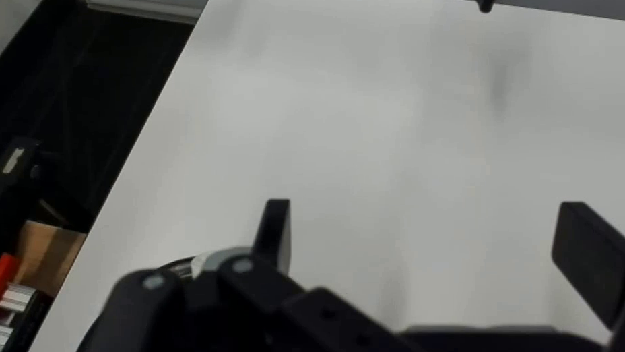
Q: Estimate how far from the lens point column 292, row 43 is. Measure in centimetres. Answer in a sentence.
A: From the lens, point column 292, row 43 is about 40.3 centimetres away.
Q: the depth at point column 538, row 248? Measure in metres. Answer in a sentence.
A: Along the camera's viewing axis, point column 538, row 248 is 0.305 metres out.
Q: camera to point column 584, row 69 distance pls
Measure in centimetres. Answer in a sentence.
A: From where the picture was taken, point column 584, row 69 is about 37.5 centimetres away.
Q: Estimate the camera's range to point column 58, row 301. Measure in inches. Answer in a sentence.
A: Point column 58, row 301 is at a depth of 12.0 inches.
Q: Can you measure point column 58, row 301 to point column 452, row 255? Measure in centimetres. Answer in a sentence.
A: The Euclidean distance from point column 58, row 301 to point column 452, row 255 measures 24.1 centimetres.
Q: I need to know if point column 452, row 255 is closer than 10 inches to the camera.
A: no
